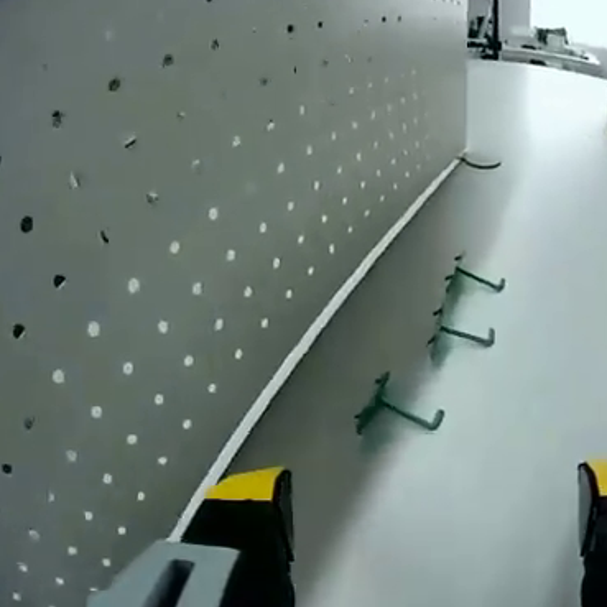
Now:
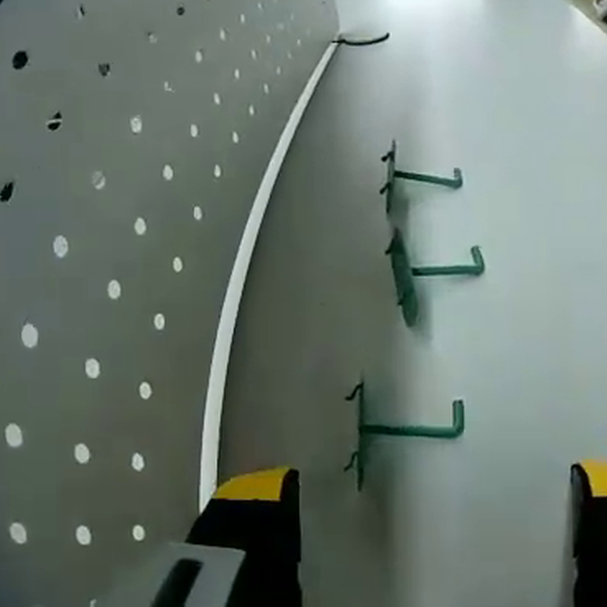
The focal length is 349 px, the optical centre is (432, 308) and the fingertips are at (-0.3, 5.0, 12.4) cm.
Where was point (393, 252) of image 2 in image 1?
[439, 314]
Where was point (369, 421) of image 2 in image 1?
[383, 397]
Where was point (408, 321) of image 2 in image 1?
[431, 355]
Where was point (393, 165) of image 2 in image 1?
[459, 264]
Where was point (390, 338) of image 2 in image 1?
[416, 359]
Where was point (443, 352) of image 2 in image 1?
[445, 379]
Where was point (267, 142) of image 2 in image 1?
[373, 231]
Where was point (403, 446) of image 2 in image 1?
[397, 421]
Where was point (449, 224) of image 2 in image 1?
[482, 311]
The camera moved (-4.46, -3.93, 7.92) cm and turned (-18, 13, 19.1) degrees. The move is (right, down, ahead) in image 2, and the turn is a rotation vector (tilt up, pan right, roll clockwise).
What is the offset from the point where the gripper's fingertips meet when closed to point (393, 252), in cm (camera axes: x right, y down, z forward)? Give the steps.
Same point in image 1: (439, 314)
Lens distortion: small
With the camera's turn undone = (439, 314) rotated by (18, -13, -19.1) degrees = (341, 213)
Shift in x = 341 − 393 = -52 px
Pixels from centre = 341 − 432 = -91 px
Depth = (focal length × move right − pixels from centre × move ahead) ÷ shift = (349 × (-4.46) − (-91) × 7.92) ÷ (-52) = (-1556.54 − (-720.72)) ÷ (-52) = -835.82 ÷ (-52) = 16.1 cm
Right of the camera = (x − centre x) × depth ÷ focal length = (393 − 432) × 16.1 ÷ 349 = -1.8 cm
Down from the camera = (y − centre y) × depth ÷ focal length = (252 − 308) × 16.1 ÷ 349 = -2.6 cm
Offset = (right, down, depth) − fingertips = (-1.8, -2.6, 16.1) − (-0.3, 5.0, 12.4) = (-1.5, -7.6, 3.7) cm
Is that point where the fingertips would close? no
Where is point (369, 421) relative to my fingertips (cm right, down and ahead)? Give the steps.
Same point in image 1: (383, 397)
Lens distortion: small
With the camera's turn undone = (383, 397) rotated by (18, -13, -19.1) degrees = (317, 313)
Shift in y = 313 − 421 = -108 px
Pixels from centre = 313 − 308 = 5 px
Depth = (focal length × move down − pixels from centre × move ahead) ÷ shift = (349 × (-3.93) − 5 × 7.92) ÷ (-108) = (-1371.57 − 39.6) ÷ (-108) = -1411.17 ÷ (-108) = 13.1 cm
Right of the camera ≈ -2.5 cm
Down from the camera ≈ 4.5 cm
Offset = (right, down, depth) − fingertips = (-2.5, 4.5, 13.1) − (-0.3, 5.0, 12.4) = (-2.2, -0.5, 0.7) cm
Is that point where the fingertips would close? maybe
